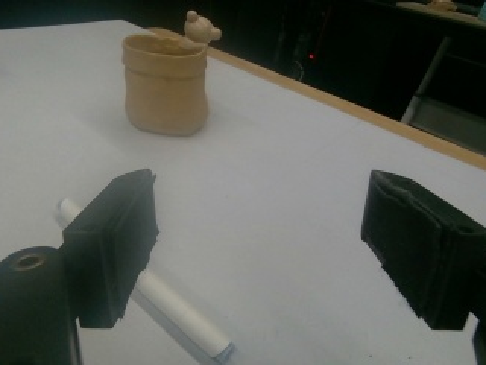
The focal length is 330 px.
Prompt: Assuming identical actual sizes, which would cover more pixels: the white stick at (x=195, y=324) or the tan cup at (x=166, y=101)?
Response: The white stick

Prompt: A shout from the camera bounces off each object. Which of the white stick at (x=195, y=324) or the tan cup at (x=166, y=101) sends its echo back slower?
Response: The tan cup

